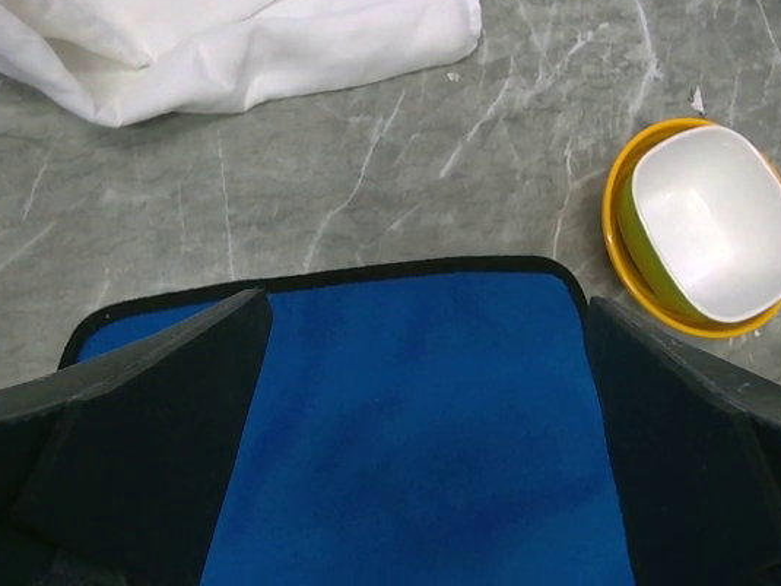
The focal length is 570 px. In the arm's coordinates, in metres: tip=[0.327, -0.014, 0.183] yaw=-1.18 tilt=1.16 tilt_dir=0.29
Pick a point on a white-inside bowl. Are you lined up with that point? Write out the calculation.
White-inside bowl: at (721, 224)
Where the gripper would land, going straight down: (366, 351)
Gap right in the picture ≈ 0.210 m
Gap up in the picture ≈ 0.081 m
Picture right, in the arm's axes = (cos(yaw), sin(yaw)) = (cos(-1.18), sin(-1.18)) = (0.381, -0.925)
Picture up, in the arm's axes = (-sin(yaw), cos(yaw)) = (0.925, 0.381)
Move = gap right · picture right + gap up · picture up = 0.210 · (0.381, -0.925) + 0.081 · (0.925, 0.381) = (0.155, -0.163) m
Goal = tip + move = (0.327, -0.014) + (0.155, -0.163) = (0.482, -0.177) m
Length of the move = √(0.155² + (-0.163)²) = 0.225 m
Lined up (within 0.02 m)? 0.225 ≥ 0.02, so no
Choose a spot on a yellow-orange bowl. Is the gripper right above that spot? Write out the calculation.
Yellow-orange bowl: at (644, 141)
Where the gripper would land, going straight down: (366, 351)
Gap right in the picture ≈ 0.147 m
Gap up in the picture ≈ 0.119 m
Picture right, in the arm's axes = (cos(yaw), sin(yaw)) = (cos(-1.18), sin(-1.18)) = (0.381, -0.925)
Picture up, in the arm's axes = (-sin(yaw), cos(yaw)) = (0.925, 0.381)
Move = gap right · picture right + gap up · picture up = 0.147 · (0.381, -0.925) + 0.119 · (0.925, 0.381) = (0.166, -0.091) m
Goal = tip + move = (0.327, -0.014) + (0.166, -0.091) = (0.493, -0.105) m
Length of the move = √(0.166² + (-0.091)²) = 0.189 m
Lined up (within 0.02 m)? 0.189 ≥ 0.02, so no
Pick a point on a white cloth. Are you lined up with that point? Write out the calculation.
White cloth: at (151, 0)
Where the gripper would land, going straight down: (366, 351)
Gap right in the picture ≈ -0.127 m
Gap up in the picture ≈ 0.182 m
Picture right, in the arm's axes = (cos(yaw), sin(yaw)) = (cos(-1.18), sin(-1.18)) = (0.381, -0.925)
Picture up, in the arm's axes = (-sin(yaw), cos(yaw)) = (0.925, 0.381)
Move = gap right · picture right + gap up · picture up = -0.127 · (0.381, -0.925) + 0.182 · (0.925, 0.381) = (0.120, 0.187) m
Goal = tip + move = (0.327, -0.014) + (0.120, 0.187) = (0.447, 0.173) m
Length of the move = √(0.120² + 0.187²) = 0.222 m
Lined up (within 0.02 m)? 0.222 ≥ 0.02, so no
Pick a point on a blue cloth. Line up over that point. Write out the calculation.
Blue cloth: at (424, 446)
Where the gripper would land, going straight down: (366, 351)
Gap right in the picture ≈ 0.033 m
Gap up in the picture ≈ -0.048 m
Picture right, in the arm's axes = (cos(yaw), sin(yaw)) = (cos(-1.18), sin(-1.18)) = (0.381, -0.925)
Picture up, in the arm's axes = (-sin(yaw), cos(yaw)) = (0.925, 0.381)
Move = gap right · picture right + gap up · picture up = 0.033 · (0.381, -0.925) + (-0.048) · (0.925, 0.381) = (-0.032, -0.049) m
Goal = tip + move = (0.327, -0.014) + (-0.032, -0.049) = (0.295, -0.063) m
Length of the move = √((-0.032)² + (-0.049)²) = 0.059 m
Already lined up (within 0.02 m)? 0.059 ≥ 0.02, so no
